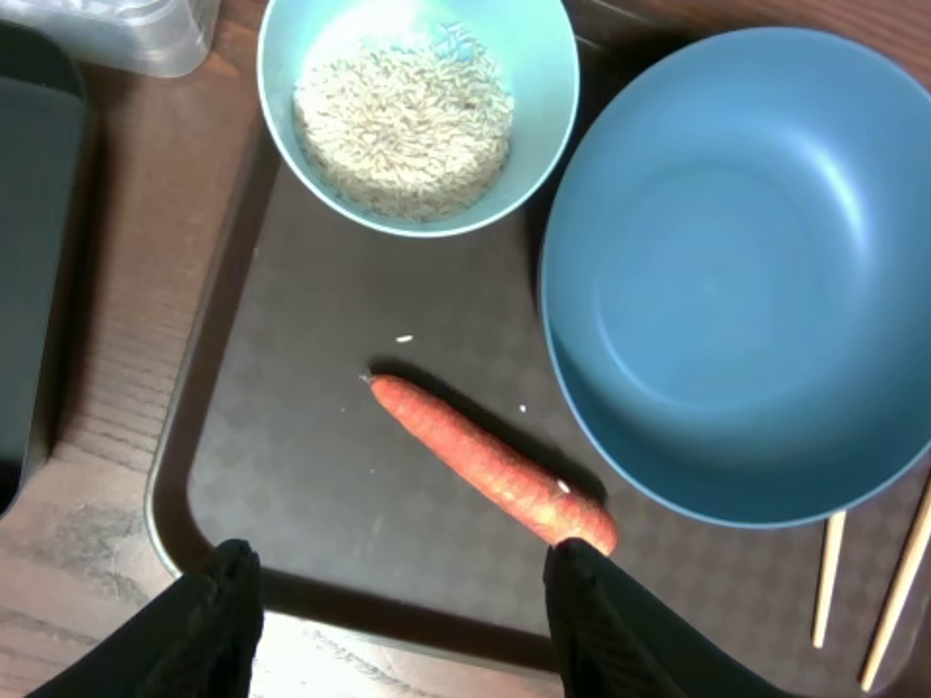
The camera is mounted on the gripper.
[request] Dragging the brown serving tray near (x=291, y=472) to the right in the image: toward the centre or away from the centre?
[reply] toward the centre
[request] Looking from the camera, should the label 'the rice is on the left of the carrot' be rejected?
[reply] no
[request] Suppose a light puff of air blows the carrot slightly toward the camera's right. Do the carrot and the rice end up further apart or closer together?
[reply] further apart
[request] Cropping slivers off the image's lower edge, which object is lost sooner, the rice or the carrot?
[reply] the carrot
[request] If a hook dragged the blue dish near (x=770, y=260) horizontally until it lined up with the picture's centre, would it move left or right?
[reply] left
